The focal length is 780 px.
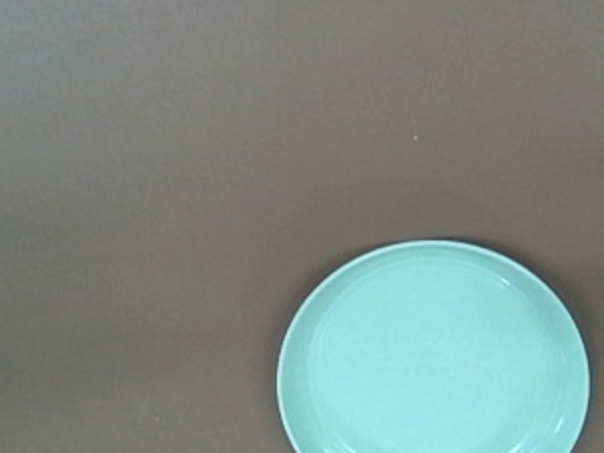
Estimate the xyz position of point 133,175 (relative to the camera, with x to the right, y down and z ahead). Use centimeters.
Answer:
(-10.4, -3.2, 50.6)

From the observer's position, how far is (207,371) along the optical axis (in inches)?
21.02

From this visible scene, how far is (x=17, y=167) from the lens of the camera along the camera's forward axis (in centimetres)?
51.7

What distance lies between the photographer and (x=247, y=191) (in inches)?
19.53

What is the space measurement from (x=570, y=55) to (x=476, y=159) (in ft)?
0.27

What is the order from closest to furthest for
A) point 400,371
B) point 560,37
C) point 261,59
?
point 560,37 < point 261,59 < point 400,371

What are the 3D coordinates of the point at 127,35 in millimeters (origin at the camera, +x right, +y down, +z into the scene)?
(-104, -116, 483)

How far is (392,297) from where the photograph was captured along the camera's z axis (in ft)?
1.62

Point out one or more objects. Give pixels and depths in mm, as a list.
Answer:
- green plate [436,383]: 506 mm

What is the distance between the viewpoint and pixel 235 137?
0.49m

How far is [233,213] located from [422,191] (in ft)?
0.39

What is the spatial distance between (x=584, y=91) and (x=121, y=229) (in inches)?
11.94

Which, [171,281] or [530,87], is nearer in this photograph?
[530,87]

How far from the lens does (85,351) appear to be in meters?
0.55

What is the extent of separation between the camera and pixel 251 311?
51.7 centimetres

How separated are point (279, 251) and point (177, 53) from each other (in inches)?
5.40

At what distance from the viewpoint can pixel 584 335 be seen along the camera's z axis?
0.48 meters

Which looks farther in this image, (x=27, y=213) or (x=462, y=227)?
(x=27, y=213)
